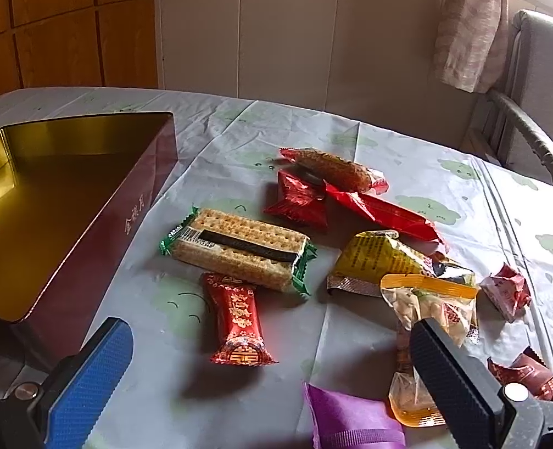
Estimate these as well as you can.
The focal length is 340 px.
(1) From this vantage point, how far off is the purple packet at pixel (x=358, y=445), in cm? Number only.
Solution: 11.9
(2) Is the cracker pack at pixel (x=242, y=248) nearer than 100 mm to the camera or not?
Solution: No.
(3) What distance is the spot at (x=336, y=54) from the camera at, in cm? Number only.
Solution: 119.6
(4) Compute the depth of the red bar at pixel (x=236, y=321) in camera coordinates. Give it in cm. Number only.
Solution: 19.2
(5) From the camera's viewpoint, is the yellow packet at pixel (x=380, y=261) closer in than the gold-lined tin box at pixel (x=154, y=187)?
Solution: Yes.
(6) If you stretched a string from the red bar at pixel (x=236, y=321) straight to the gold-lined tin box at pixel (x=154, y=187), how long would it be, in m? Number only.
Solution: 0.163
